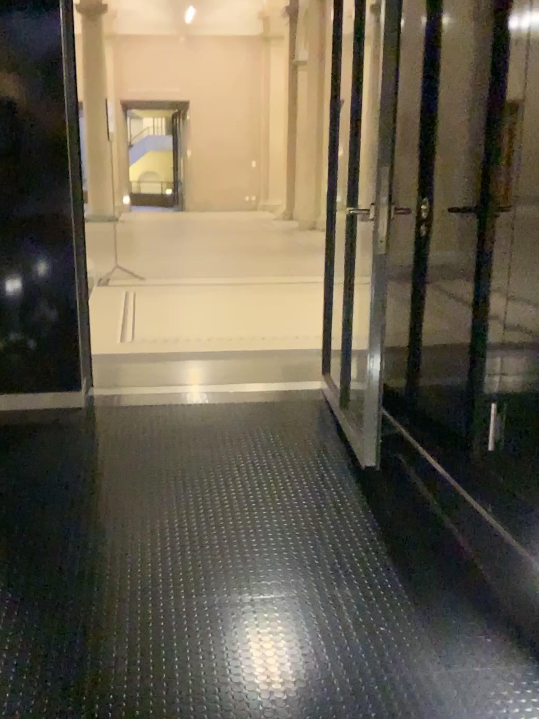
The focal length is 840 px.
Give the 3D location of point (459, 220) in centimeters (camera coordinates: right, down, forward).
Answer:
(83, -60, 374)

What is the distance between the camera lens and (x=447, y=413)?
12.1 ft

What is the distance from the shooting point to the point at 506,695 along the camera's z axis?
2244 mm

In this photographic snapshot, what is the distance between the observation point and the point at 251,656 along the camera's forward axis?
2.37 meters

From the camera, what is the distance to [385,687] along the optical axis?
226cm

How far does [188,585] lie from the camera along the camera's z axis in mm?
2712

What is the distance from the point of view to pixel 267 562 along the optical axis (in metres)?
2.88

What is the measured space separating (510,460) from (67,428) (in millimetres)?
2048

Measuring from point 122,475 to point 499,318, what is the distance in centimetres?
166

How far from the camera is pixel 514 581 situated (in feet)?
8.71

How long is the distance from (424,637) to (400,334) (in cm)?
177

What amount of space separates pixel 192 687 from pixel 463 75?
2.75 meters

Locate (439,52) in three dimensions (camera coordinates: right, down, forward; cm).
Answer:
(73, -131, 367)

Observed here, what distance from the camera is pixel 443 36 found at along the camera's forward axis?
142 inches

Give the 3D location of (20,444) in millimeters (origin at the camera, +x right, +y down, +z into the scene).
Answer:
(-1169, 399, 3873)

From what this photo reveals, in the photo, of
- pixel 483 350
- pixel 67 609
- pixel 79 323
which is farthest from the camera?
pixel 79 323

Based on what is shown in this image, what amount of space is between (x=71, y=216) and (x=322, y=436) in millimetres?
1638

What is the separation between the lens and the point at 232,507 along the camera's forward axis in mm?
3259

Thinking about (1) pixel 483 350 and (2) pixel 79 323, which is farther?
(2) pixel 79 323

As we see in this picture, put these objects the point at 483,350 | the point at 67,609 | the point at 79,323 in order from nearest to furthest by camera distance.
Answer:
the point at 67,609 < the point at 483,350 < the point at 79,323

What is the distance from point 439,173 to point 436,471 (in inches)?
53.9

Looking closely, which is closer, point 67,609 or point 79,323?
point 67,609
